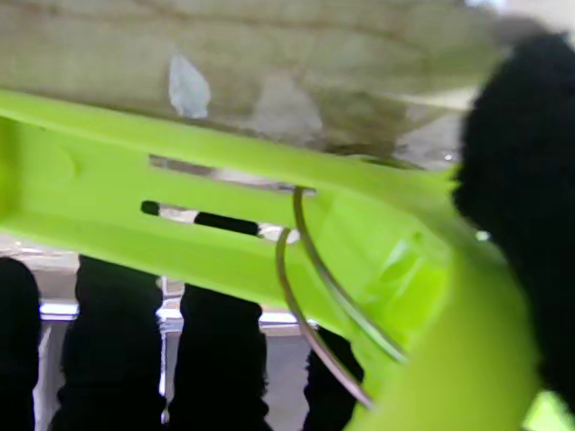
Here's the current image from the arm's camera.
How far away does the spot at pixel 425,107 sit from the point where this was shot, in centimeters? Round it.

Approximately 10 cm.

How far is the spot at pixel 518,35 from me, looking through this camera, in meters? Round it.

Approximately 0.08 m.

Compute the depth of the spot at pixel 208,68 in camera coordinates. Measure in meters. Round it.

Approximately 0.08 m.

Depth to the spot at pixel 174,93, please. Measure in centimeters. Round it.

Approximately 9 cm.

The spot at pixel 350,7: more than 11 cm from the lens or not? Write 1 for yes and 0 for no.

0

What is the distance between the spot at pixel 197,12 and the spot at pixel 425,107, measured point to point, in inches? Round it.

Approximately 2 in.

